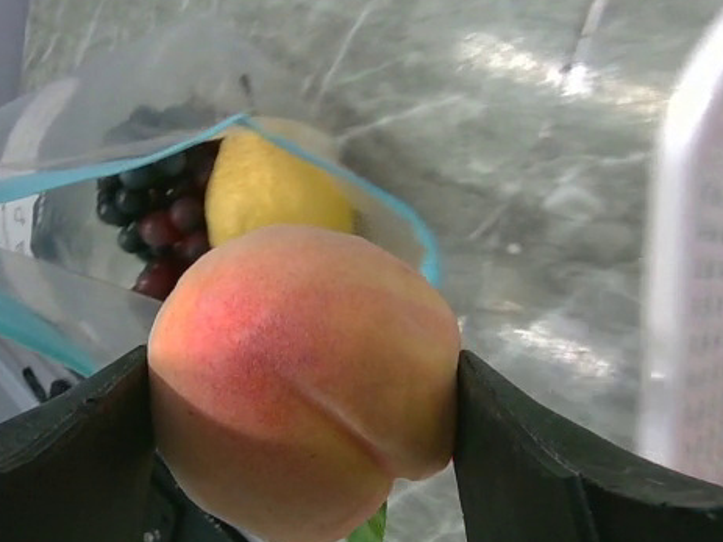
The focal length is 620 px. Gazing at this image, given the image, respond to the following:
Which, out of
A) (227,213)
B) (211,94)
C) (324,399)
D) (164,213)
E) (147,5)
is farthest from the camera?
(147,5)

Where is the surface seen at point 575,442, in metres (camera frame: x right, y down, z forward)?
(0.031, 0.025, 0.089)

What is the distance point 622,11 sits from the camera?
0.262 m

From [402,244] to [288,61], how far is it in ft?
0.453

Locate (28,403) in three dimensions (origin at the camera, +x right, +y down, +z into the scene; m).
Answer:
(-0.341, 0.136, 0.605)

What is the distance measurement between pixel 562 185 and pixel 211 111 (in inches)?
9.52

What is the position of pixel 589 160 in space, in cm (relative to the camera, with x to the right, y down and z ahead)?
(9.9, -4.8, 27.4)

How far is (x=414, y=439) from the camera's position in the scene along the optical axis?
0.119 metres

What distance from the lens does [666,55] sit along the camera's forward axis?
25.4cm

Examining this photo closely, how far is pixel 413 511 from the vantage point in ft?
1.123

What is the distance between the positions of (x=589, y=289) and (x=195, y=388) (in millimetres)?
211

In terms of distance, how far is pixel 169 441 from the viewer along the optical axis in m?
0.122

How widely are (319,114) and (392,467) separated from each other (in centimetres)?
27.5

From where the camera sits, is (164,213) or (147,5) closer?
(164,213)

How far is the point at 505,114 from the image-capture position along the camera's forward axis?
0.967ft

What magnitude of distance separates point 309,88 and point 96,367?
21.9 cm

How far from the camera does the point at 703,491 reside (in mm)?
69

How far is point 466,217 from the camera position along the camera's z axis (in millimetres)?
311

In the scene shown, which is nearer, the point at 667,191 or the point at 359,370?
the point at 359,370

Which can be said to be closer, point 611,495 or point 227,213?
point 611,495

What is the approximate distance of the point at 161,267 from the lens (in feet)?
1.153

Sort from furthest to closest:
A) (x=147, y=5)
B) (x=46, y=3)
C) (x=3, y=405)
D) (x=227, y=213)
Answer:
(x=3, y=405)
(x=46, y=3)
(x=147, y=5)
(x=227, y=213)

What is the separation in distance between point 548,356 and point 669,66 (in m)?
0.133
